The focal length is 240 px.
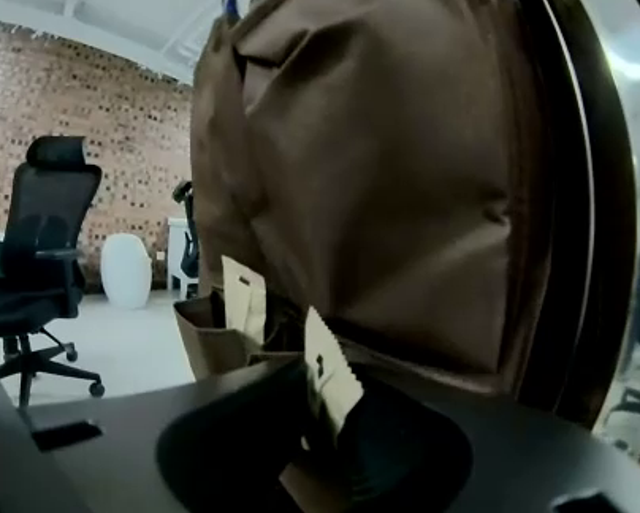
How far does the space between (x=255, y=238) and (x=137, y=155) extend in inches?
111.38

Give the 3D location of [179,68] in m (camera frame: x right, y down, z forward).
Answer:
(-1.600, -2.091, 2.014)

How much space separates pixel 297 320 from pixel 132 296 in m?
2.377

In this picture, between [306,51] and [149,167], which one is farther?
[149,167]

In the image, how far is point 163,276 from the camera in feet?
8.172

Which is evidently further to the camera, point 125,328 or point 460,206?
point 125,328

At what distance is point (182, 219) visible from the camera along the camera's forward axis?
2447 millimetres

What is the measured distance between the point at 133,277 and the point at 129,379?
45.05 inches

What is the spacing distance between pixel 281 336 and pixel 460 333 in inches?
4.39

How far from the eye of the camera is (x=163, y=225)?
240.6cm

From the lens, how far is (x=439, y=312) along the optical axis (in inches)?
3.24

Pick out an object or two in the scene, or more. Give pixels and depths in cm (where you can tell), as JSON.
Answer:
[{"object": "organizer", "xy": [369, 136], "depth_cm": 6.7}, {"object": "packet", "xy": [328, 371]}]

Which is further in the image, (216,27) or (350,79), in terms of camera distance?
(216,27)

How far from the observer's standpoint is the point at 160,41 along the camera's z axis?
165.5cm

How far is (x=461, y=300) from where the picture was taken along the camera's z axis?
0.251 ft

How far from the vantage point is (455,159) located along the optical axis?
6.0cm

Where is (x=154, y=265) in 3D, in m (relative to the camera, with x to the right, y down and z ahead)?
(-1.852, 0.119, 2.383)

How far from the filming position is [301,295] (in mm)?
131
